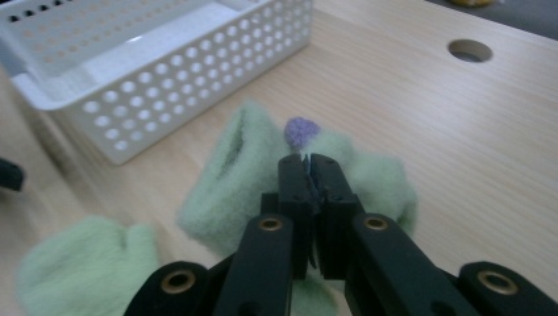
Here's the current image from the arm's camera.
Q1. How far is pixel (498,37) from pixel (278,88)?
A: 11.1 inches
B: 5.3 inches
A1. A: 11.1 inches

Q2. How far is pixel (502,167) from pixel (123,124)?
A: 7.4 inches
B: 36.1 inches
C: 21.3 inches
D: 12.5 inches
A2. D: 12.5 inches

Q3. How far is pixel (153,207) from pixel (40,221)?
A: 3.7 inches
B: 5.3 inches
A3. A: 3.7 inches

Q4. Give me the depth of pixel (278,88).
A: 12.3 inches
B: 25.6 inches
A4. A: 12.3 inches

Q5. Can you tell how far pixel (502,167) is from the camera?
A: 5.5 inches
B: 9.4 inches
C: 3.2 inches
A5. B: 9.4 inches

Q6. Do you think pixel (123,124) or pixel (58,124) is closer to the camera?
A: pixel (58,124)
B: pixel (123,124)
A6. B: pixel (123,124)

Q7. For this image, determine the depth of pixel (40,221).
A: 15.8 inches
B: 27.3 inches
C: 9.2 inches
D: 47.0 inches
A7. C: 9.2 inches

